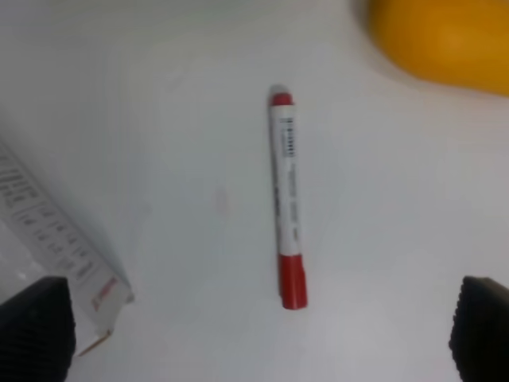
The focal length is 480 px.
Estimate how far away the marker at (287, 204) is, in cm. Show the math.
Real size ~ 14.1 cm
Edge pixels: (280, 93), (294, 308)
Size in pixels = sqrt((294 - 280)**2 + (308 - 93)**2) = 215 px
Depth = focal length * real size / size in pixels = 480 * 14.1 / 215 = 31.5 cm
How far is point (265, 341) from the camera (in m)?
0.332
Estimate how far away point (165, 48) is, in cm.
30.6
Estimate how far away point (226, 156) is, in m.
0.316
